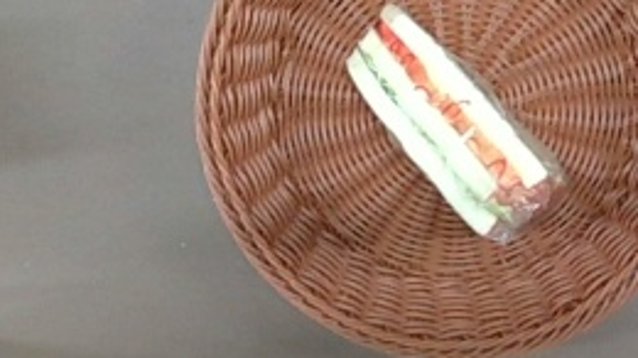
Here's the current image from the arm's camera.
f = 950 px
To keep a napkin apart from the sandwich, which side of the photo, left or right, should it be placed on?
Left
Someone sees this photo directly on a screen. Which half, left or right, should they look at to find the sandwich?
Right
